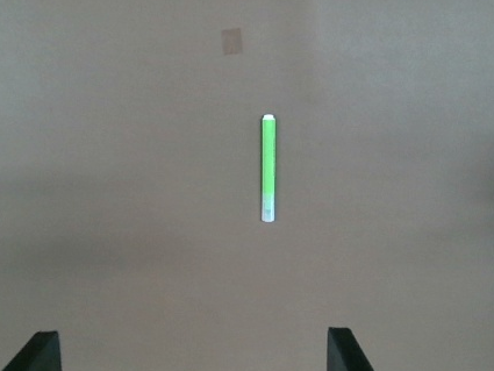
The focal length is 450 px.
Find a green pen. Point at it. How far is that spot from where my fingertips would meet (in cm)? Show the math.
Where the fingertips would meet: pixel (196, 337), depth ≈ 16.4 cm
Green pen: pixel (269, 121), depth ≈ 54.8 cm
Ahead = object depth - fingertip depth = 54.8 - 16.4 = 38.4 cm
Right of the fingertips ≈ 6.4 cm
Down from the fingertips ≈ -11.7 cm
Distance = sqrt(ahead^2 + right^2 + down^2) = sqrt(38.4^2 + 6.4^2 + (-11.7)^2) = 40.6 cm
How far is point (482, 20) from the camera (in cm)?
53.8
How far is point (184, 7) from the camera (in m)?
0.534
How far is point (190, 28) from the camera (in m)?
0.537
